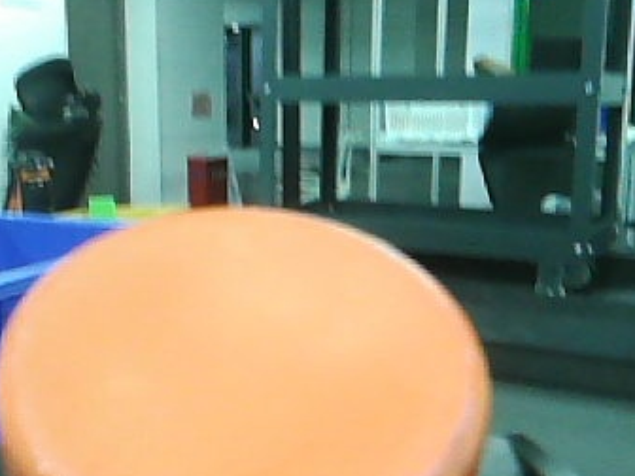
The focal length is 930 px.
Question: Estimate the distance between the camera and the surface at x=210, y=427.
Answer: 7.9 cm

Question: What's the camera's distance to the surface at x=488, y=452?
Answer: 10.7 cm

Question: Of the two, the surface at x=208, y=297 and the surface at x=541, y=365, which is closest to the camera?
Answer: the surface at x=208, y=297

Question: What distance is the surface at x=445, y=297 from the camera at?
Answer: 9.4 cm

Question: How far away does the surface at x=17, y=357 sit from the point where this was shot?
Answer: 8.3 cm

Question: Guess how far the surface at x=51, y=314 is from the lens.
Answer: 8.8 cm

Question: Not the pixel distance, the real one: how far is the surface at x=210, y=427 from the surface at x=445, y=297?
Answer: 2.8 cm

